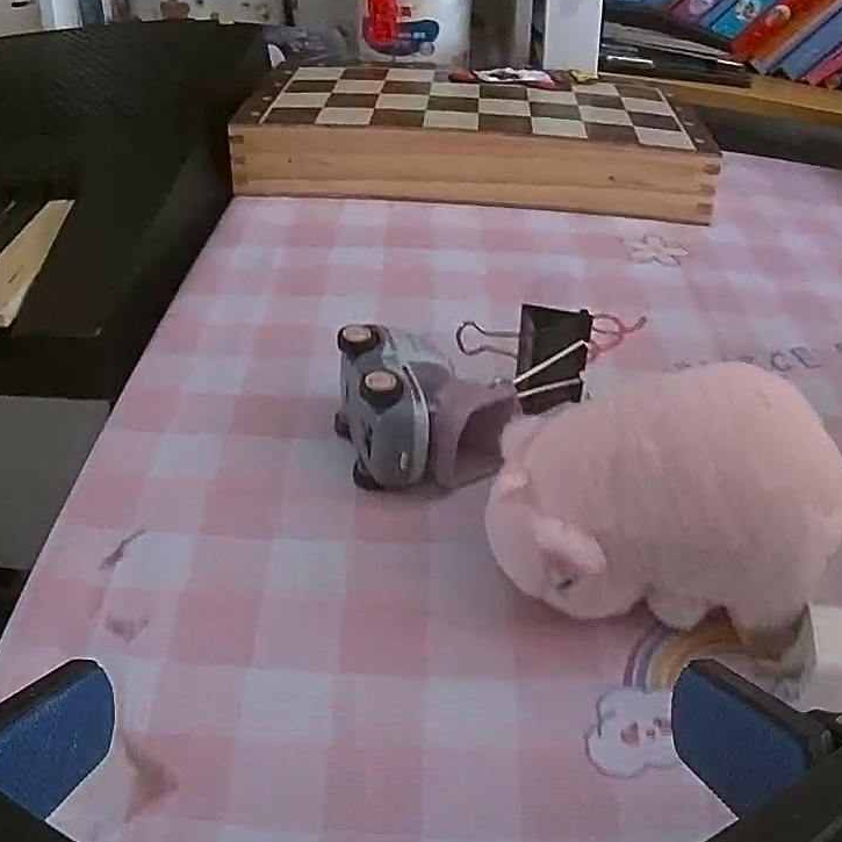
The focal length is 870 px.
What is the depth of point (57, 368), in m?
0.38
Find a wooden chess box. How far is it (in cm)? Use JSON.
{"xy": [472, 134], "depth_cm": 45.8}
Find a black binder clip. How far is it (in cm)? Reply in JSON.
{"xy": [549, 357], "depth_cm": 32.5}
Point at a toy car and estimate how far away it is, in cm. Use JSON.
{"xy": [393, 417], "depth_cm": 28.5}
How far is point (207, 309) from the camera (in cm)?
40.0
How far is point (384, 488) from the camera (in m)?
0.31
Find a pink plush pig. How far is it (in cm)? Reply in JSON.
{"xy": [670, 489], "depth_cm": 22.6}
